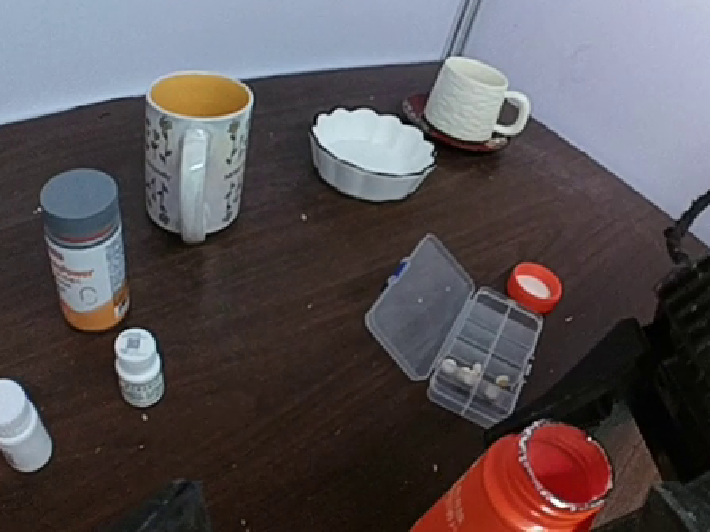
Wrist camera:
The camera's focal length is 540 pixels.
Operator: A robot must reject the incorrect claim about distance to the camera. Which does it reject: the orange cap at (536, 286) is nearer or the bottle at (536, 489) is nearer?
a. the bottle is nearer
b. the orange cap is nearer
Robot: b
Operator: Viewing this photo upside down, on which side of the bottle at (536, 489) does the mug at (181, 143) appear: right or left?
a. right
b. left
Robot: a
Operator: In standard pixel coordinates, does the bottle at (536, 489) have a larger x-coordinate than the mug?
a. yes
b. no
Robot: a
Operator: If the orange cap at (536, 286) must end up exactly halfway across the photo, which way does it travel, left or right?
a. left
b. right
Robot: a
